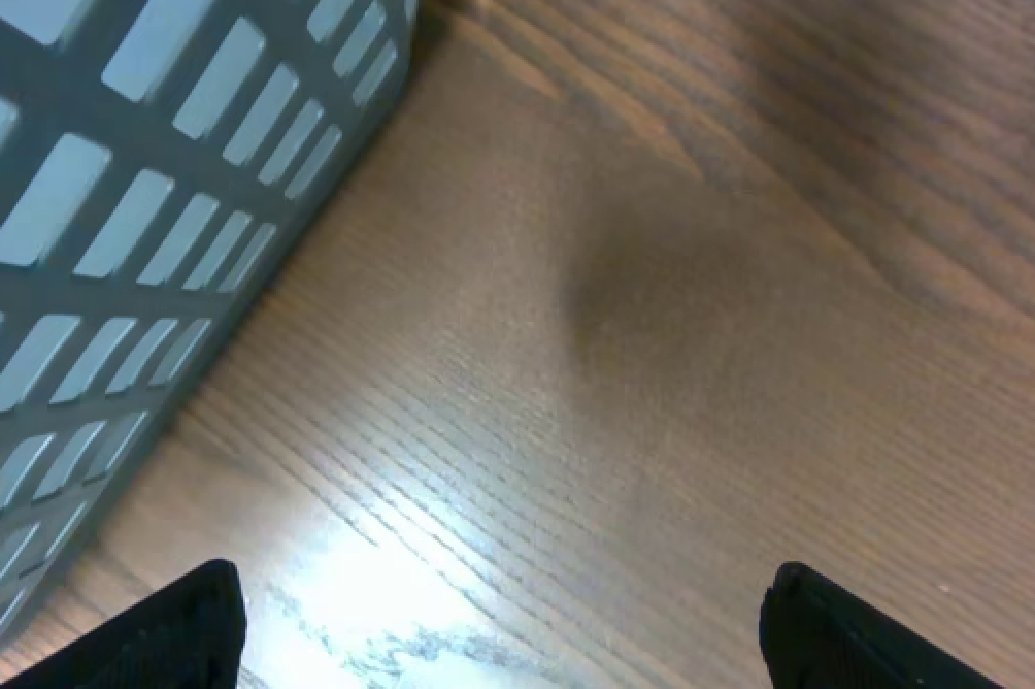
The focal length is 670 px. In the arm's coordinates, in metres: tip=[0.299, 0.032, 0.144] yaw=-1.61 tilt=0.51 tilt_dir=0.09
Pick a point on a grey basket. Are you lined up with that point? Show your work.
Grey basket: at (102, 139)
Where the gripper would land: (522, 473)
Gap right in the picture ≈ -0.072 m
Gap up in the picture ≈ 0.074 m
Picture right, in the arm's axes = (cos(yaw), sin(yaw)) = (cos(-1.61), sin(-1.61)) = (-0.039, -0.999)
Picture up, in the arm's axes = (-sin(yaw), cos(yaw)) = (0.999, -0.039)
Move = gap right * picture right + gap up * picture up = -0.072 * (-0.039, -0.999) + 0.074 * (0.999, -0.039) = (0.077, 0.069) m
Target = tip + move = (0.299, 0.032) + (0.077, 0.069) = (0.376, 0.101) m
Distance to move = sqrt(0.077^2 + 0.069^2) = 0.103 m
Lined up (within 0.02 m)? 0.103 >= 0.02, so no
